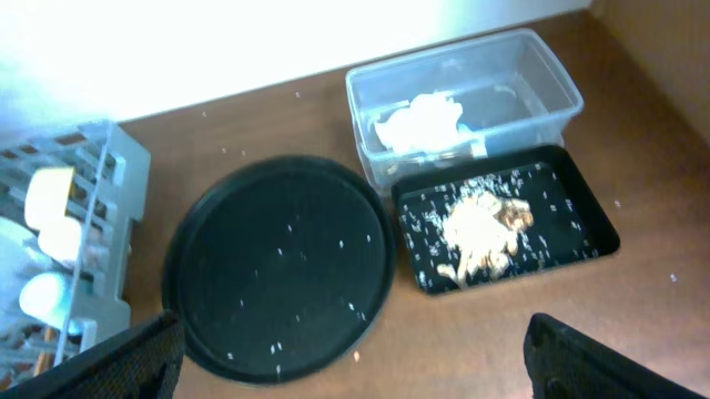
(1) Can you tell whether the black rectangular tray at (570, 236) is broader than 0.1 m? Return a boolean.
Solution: true
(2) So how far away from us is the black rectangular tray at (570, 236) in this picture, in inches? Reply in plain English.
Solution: The black rectangular tray at (570, 236) has a depth from the camera of 20.0 in.
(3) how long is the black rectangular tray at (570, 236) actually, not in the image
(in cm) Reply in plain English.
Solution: End to end, the black rectangular tray at (570, 236) spans about 27.2 cm.
